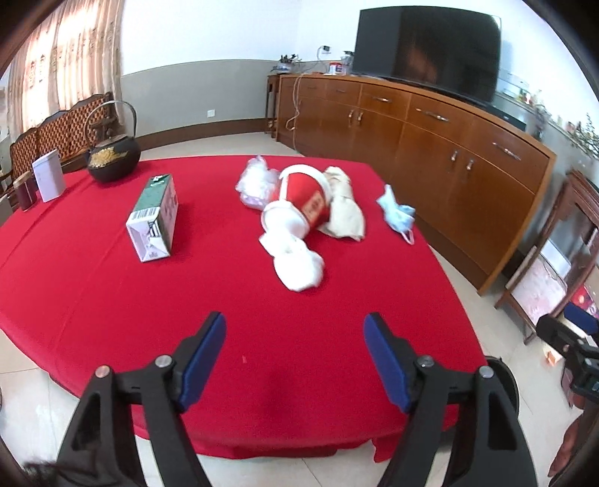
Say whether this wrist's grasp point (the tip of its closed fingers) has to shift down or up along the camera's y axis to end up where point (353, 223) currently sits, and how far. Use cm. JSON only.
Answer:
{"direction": "up", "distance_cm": 7.4}

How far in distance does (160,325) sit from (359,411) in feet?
0.567

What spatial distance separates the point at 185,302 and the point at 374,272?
193 mm

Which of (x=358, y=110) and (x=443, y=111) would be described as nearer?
(x=443, y=111)

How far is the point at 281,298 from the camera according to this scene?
0.203 metres

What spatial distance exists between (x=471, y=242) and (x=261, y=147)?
76.60 inches

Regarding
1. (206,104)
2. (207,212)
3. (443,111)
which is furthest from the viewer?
(206,104)

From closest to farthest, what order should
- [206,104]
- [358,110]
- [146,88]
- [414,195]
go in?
[414,195], [358,110], [146,88], [206,104]

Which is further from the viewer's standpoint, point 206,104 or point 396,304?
point 206,104

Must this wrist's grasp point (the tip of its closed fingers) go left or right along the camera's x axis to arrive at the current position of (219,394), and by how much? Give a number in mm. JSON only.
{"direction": "left", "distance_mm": 52}

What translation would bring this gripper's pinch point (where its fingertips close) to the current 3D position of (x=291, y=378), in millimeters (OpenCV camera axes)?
(-1, 54, 18)

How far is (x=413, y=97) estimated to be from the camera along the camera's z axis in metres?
0.844

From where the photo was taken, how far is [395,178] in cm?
115.6

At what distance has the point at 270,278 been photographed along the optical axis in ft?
0.721

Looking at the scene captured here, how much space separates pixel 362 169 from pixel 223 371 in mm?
494

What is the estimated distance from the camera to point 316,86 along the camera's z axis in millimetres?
1418

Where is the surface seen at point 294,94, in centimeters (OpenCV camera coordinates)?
(0.9, -145.1, 169.0)

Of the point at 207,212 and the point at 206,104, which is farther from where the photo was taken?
the point at 206,104

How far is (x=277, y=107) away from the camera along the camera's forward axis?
6.592ft

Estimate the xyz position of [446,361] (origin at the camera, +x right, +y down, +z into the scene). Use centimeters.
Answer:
(13.8, 9.5, 15.5)

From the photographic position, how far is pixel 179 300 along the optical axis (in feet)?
0.623

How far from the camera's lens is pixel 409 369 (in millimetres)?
67

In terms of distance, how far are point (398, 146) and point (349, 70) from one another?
3.318 ft

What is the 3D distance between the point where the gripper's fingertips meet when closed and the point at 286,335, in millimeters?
54

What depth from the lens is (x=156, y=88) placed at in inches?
63.15

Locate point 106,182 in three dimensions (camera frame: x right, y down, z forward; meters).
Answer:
(-0.430, -0.169, 0.375)

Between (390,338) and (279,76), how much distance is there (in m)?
2.480
